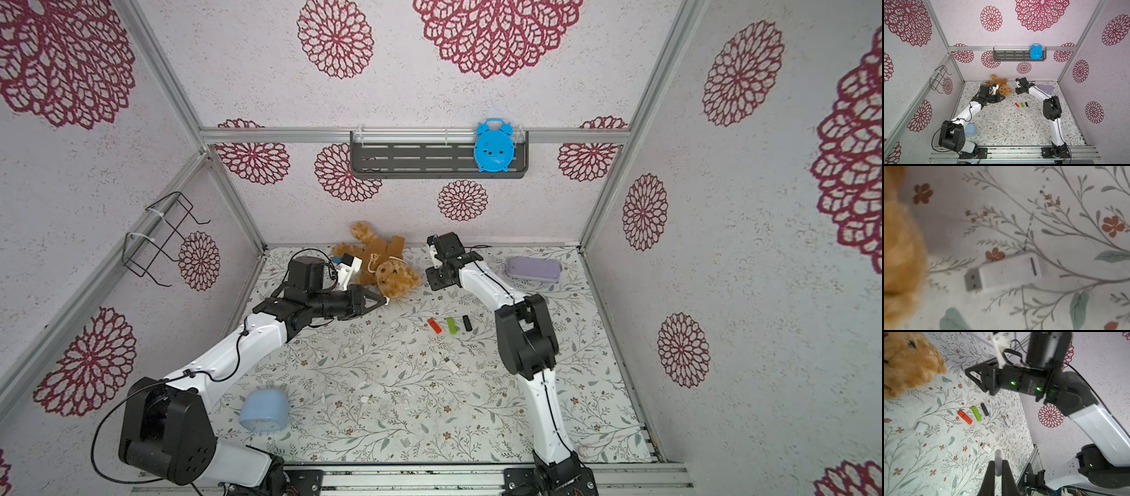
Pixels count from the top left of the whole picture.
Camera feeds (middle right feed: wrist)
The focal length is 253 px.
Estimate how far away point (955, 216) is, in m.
0.193
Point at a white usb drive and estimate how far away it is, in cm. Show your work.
Location: (1002, 272)
Edges: (964, 278), (1042, 266)
Apparent size = sqrt((1042 - 964)**2 + (278 - 266)**2) = 79 px
True size ~ 5.7 cm
Distance = focal length * true size / apparent size = 253 * 5.7 / 79 = 18.3 cm
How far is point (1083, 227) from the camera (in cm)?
18.9
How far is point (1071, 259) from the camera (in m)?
0.186
